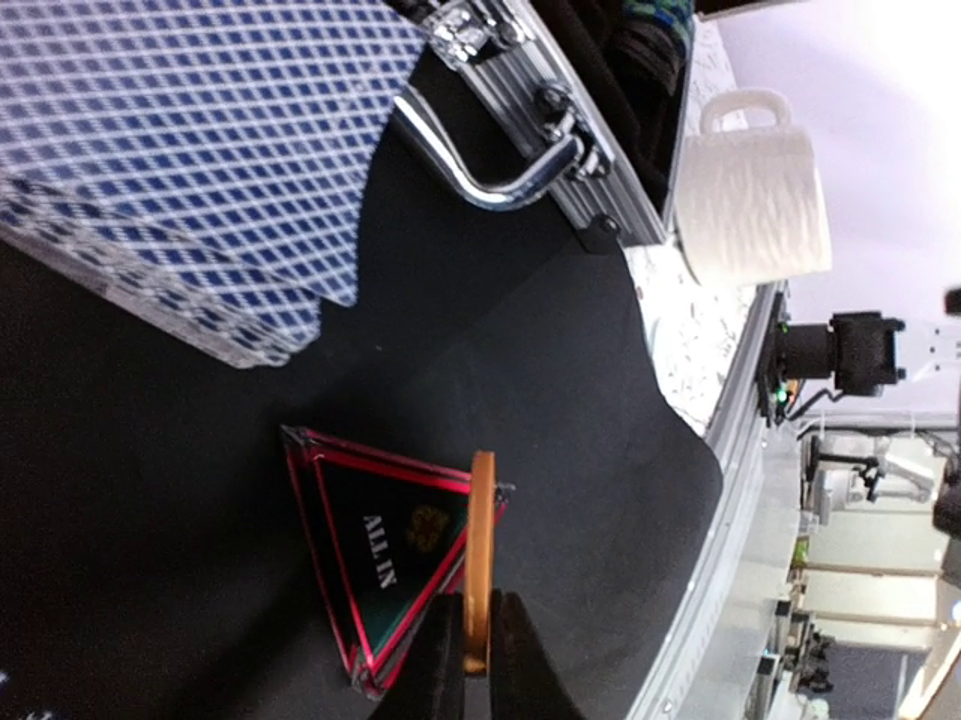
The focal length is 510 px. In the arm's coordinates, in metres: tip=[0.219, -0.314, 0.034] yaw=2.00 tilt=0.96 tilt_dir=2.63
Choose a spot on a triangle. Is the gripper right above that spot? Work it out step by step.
Triangle: pixel (382, 513)
Spot straight below the gripper: (392, 579)
Offset right in the image ≈ -0.002 m
Offset up in the image ≈ 0.017 m
Image right, in the arm's axes = (cos(yaw), sin(yaw)) = (cos(2.00), sin(2.00)) = (-0.416, 0.909)
Image up, in the arm's axes = (-sin(yaw), cos(yaw)) = (-0.909, -0.416)
Move = offset right · image right + offset up · image up = -0.002 · (-0.416, 0.909) + 0.017 · (-0.909, -0.416) = (-0.015, -0.009) m
Goal = tip + move = (0.219, -0.314) + (-0.015, -0.009) = (0.204, -0.323) m
Distance to move = √((-0.015)² + (-0.009)²) = 0.017 m
Lined up (within 0.02 m)? 0.017 < 0.02, so yes
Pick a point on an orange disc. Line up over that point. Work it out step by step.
Orange disc: pixel (478, 555)
Spot straight below the gripper: (392, 579)
Offset right in the image ≈ -0.009 m (measured parallel to the ground, though from here the point appears right of the landing spot)
Offset up in the image ≈ 0.017 m
Image right, in the arm's axes = (cos(yaw), sin(yaw)) = (cos(2.00), sin(2.00)) = (-0.416, 0.909)
Image up, in the arm's axes = (-sin(yaw), cos(yaw)) = (-0.909, -0.416)
Move = offset right · image right + offset up · image up = -0.009 · (-0.416, 0.909) + 0.017 · (-0.909, -0.416) = (-0.012, -0.015) m
Goal = tip + move = (0.219, -0.314) + (-0.012, -0.015) = (0.207, -0.329) m
Distance to move = √((-0.012)² + (-0.015)²) = 0.019 m
Already lined up (within 0.02 m)? 0.019 < 0.02, so yes
